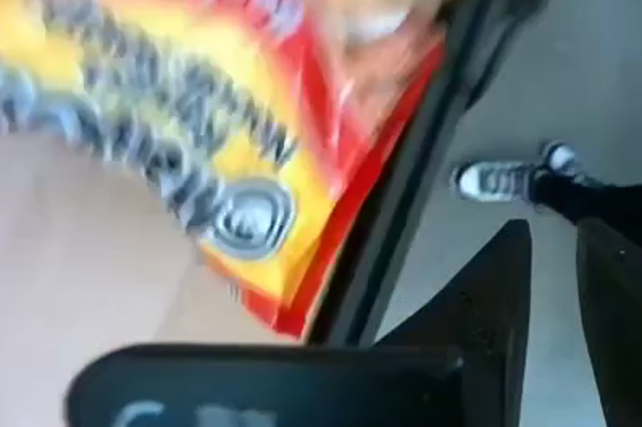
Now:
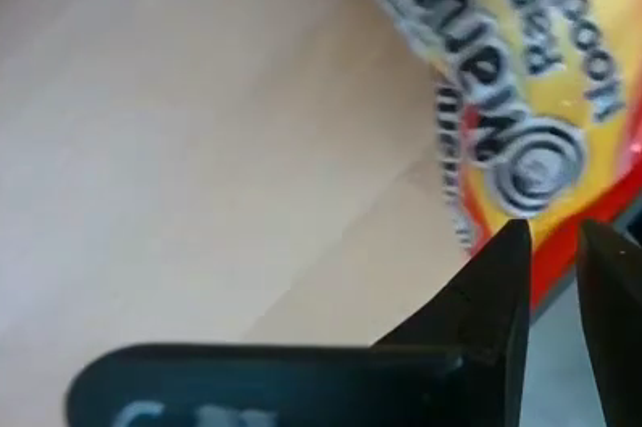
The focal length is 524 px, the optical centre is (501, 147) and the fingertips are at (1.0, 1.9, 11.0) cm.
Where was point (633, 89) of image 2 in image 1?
[301, 128]
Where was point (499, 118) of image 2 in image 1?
[198, 196]
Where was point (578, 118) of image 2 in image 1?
[266, 169]
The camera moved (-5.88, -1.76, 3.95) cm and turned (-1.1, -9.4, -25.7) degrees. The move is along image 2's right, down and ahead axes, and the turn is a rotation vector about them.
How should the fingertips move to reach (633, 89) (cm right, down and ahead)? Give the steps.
In image 1: (301, 128)
Lens distortion: small
With the camera's turn undone = (301, 128) rotated by (1.1, 9.4, 25.7) degrees = (420, 56)
Disparity in x = 420 - 633 = -213 px
Pixels from centre = 420 - 501 = -81 px
Depth = (focal length * move right - pixels from centre * move ahead) / disparity = (524 * (-5.88) - (-81) * 3.95) / (-213) = (-3081.12 - (-319.95)) / (-213) = -2761.17 / (-213) = 13.0 cm
Right of the camera = (x - centre x) * depth / focal length = (633 - 501) * 13.0 / 524 = 3.3 cm
Down from the camera = (y - centre y) * depth / focal length = (89 - 147) * 13.0 / 524 = -1.4 cm
Offset = (right, down, depth) - fingertips = (3.3, -1.4, 13.0) - (1.0, 1.9, 11.0) = (2.3, -3.3, 2.0) cm
Between the fingers? no
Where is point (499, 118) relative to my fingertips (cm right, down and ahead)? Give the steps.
In image 1: (198, 196)
Lens distortion: small
With the camera's turn undone = (198, 196) rotated by (1.1, 9.4, 25.7) degrees = (311, 75)
Disparity in x = 311 - 499 = -188 px
Pixels from centre = 311 - 501 = -190 px
Depth = (focal length * move right - pixels from centre * move ahead) / disparity = (524 * (-5.88) - (-190) * 3.95) / (-188) = (-3081.12 - (-750.5)) / (-188) = -2330.62 / (-188) = 12.4 cm
Right of the camera = (x - centre x) * depth / focal length = (499 - 501) * 12.4 / 524 = 0.0 cm
Down from the camera = (y - centre y) * depth / focal length = (118 - 147) * 12.4 / 524 = -0.7 cm
Offset = (right, down, depth) - fingertips = (0.0, -0.7, 12.4) - (1.0, 1.9, 11.0) = (-1.0, -2.6, 1.4) cm
Between the fingers? no
